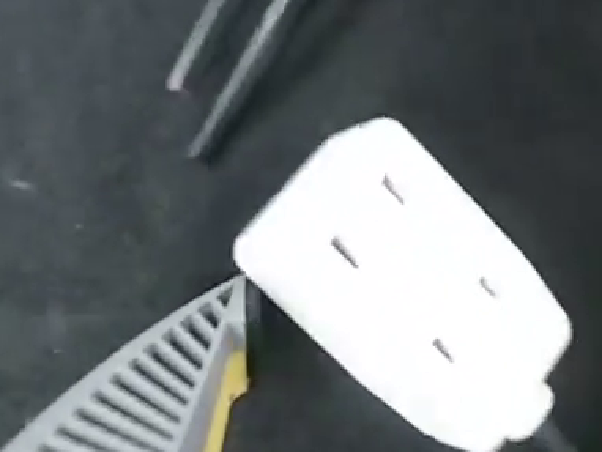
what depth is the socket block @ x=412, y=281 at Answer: 0.108m.
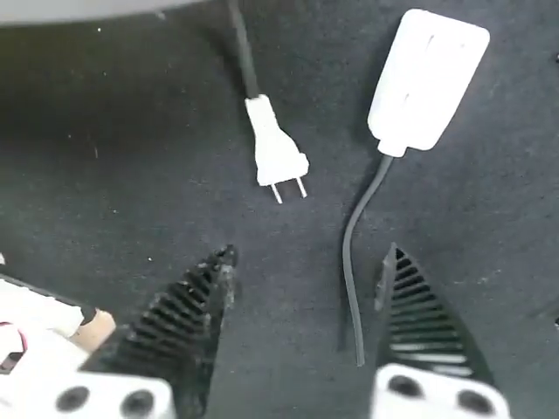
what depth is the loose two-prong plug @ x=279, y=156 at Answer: 0.182m.
